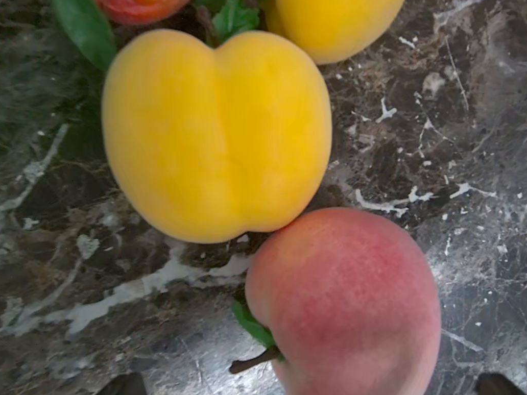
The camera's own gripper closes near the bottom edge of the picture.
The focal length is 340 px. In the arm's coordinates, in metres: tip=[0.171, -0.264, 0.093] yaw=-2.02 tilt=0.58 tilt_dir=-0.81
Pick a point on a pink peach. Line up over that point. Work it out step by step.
Pink peach: pixel (344, 324)
Spot straight below the gripper: (297, 365)
Offset right in the image ≈ 0.014 m
Offset up in the image ≈ 0.013 m
Image right, in the arm's axes = (cos(yaw), sin(yaw)) = (cos(-2.02), sin(-2.02)) = (-0.434, -0.901)
Image up, in the arm's axes = (-sin(yaw), cos(yaw)) = (0.901, -0.434)
Move = offset right × image right + offset up × image up = 0.014 × (-0.434, -0.901) + 0.013 × (0.901, -0.434) = (0.006, -0.018) m
Target = tip + move = (0.171, -0.264) + (0.006, -0.018) = (0.177, -0.282) m
Length of the move = √(0.006² + (-0.018)²) = 0.019 m
Lined up already (within 0.02 m)? 0.019 < 0.02, so yes
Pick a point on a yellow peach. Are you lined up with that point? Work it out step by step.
Yellow peach: pixel (214, 134)
Spot straight below the gripper: (297, 365)
Offset right in the image ≈ -0.027 m
Offset up in the image ≈ 0.068 m
Image right, in the arm's axes = (cos(yaw), sin(yaw)) = (cos(-2.02), sin(-2.02)) = (-0.434, -0.901)
Image up, in the arm's axes = (-sin(yaw), cos(yaw)) = (0.901, -0.434)
Move = offset right × image right + offset up × image up = -0.027 × (-0.434, -0.901) + 0.068 × (0.901, -0.434) = (0.073, -0.005) m
Target = tip + move = (0.171, -0.264) + (0.073, -0.005) = (0.244, -0.269) m
Length of the move = √(0.073² + (-0.005)²) = 0.073 m
Lined up (within 0.02 m)? 0.073 ≥ 0.02, so no
